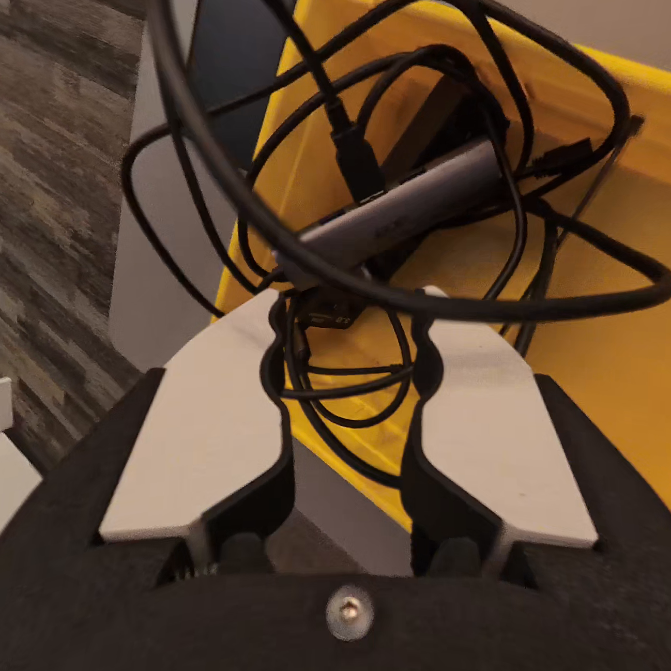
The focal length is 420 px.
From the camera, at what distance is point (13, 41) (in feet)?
5.78

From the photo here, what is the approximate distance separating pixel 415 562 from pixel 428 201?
0.898 feet

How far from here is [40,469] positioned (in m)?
2.80

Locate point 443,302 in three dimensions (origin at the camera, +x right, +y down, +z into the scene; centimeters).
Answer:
(2.1, -0.6, 7.8)

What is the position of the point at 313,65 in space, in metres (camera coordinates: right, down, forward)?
(-0.007, -0.098, 0.147)

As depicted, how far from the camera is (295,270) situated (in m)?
0.20

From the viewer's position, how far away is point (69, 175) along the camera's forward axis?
1.79 metres

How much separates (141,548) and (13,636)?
15mm

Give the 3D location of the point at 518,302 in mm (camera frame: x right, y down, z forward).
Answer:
(36, -7, 80)

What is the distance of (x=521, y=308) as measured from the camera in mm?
79

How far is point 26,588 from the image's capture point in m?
0.06

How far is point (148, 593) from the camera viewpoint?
54 mm

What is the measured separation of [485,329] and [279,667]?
0.08 metres

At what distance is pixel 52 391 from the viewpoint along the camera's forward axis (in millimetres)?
2422

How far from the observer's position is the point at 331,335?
322 millimetres

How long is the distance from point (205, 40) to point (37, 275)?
2.31 meters
